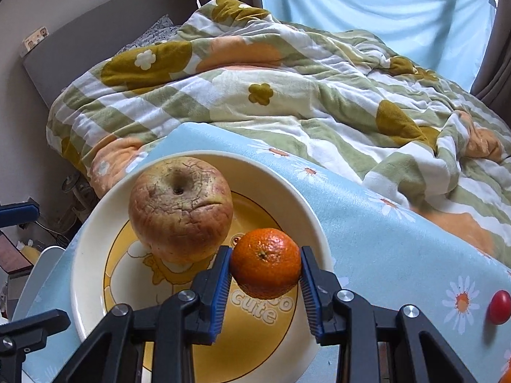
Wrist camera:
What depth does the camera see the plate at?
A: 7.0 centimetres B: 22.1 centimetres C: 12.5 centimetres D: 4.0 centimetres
C

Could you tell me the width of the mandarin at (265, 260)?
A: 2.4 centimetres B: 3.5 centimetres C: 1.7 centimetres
B

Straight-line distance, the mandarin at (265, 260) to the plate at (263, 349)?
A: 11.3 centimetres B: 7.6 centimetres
B

